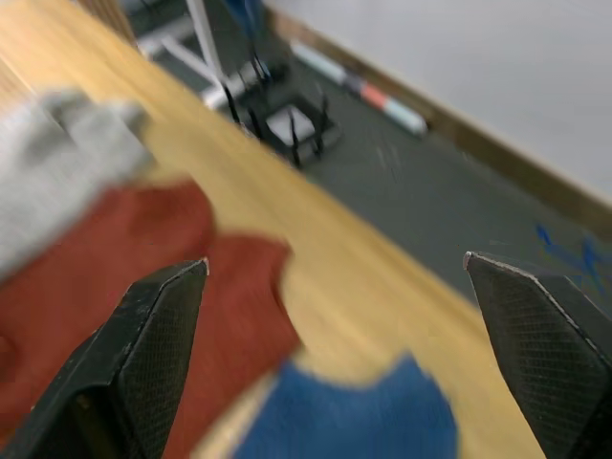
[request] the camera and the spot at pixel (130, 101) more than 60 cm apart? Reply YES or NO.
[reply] NO
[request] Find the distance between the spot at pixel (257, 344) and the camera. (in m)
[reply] Roughly 0.206 m.
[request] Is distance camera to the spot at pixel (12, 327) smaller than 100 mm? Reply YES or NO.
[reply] NO
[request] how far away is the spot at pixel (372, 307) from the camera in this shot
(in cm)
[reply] Maybe 21.4 cm.
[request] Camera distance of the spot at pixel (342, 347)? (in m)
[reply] 0.205 m.
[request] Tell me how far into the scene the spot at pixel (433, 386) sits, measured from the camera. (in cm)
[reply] 18.3 cm from the camera.
